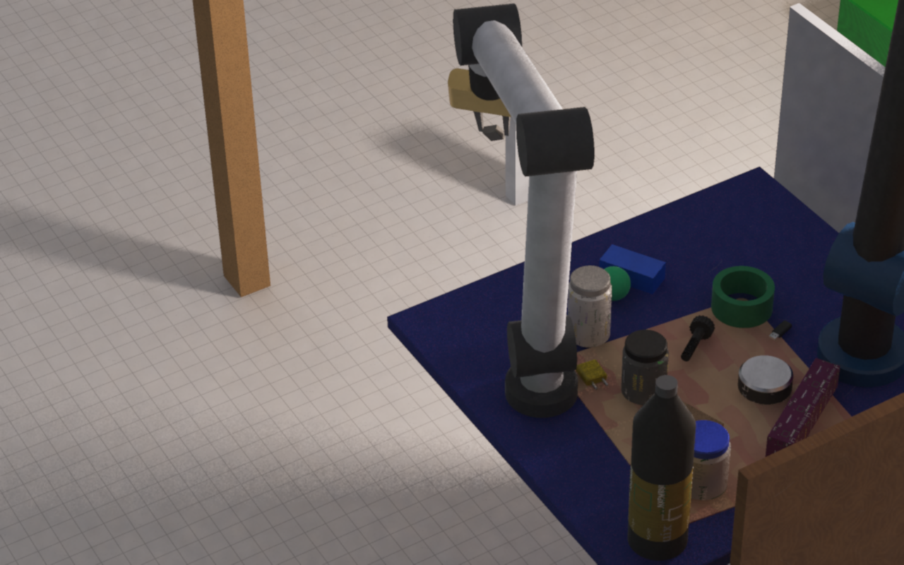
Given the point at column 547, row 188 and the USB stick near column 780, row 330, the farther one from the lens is the USB stick near column 780, row 330.
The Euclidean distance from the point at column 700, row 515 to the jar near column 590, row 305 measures 0.41 metres.
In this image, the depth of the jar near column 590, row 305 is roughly 3.47 metres.
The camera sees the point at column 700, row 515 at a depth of 3.24 metres.
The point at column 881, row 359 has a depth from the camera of 3.45 metres.
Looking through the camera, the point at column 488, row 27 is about 3.32 metres away.
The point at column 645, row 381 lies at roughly 3.38 metres from the camera.
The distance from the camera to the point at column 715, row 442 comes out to 3.22 metres.
